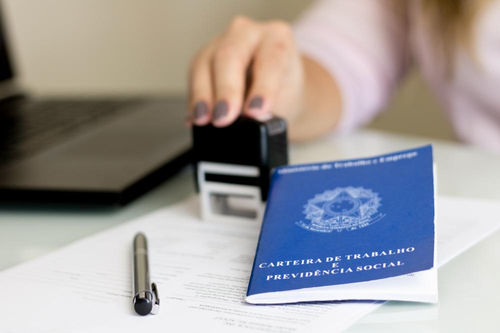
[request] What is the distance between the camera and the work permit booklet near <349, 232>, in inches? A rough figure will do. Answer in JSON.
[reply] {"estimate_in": 19}
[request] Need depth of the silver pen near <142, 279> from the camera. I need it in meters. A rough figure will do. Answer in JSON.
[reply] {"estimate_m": 0.48}
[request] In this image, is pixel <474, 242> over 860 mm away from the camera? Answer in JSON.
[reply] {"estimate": false}
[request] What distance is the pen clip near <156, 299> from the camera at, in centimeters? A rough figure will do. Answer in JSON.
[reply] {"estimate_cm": 46}
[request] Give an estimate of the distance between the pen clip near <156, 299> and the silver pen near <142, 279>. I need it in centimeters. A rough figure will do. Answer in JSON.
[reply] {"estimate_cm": 2}
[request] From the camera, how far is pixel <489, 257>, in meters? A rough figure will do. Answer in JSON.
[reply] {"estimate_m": 0.51}
